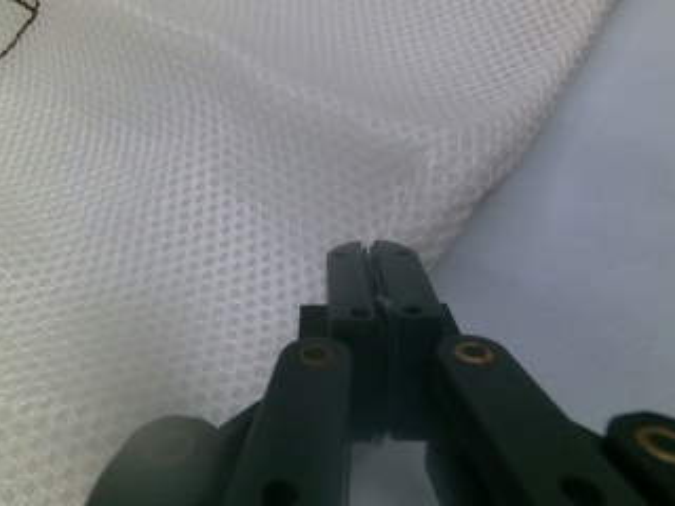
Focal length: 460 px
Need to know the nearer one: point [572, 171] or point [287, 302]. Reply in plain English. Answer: Going with point [287, 302].
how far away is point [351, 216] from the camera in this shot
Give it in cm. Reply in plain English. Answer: About 11cm from the camera.
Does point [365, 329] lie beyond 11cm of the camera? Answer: No.
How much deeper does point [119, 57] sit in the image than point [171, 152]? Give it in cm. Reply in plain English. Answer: 3cm behind.
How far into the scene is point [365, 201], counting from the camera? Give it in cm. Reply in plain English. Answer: Roughly 12cm.
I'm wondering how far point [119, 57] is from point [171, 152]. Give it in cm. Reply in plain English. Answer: The distance is about 6cm.
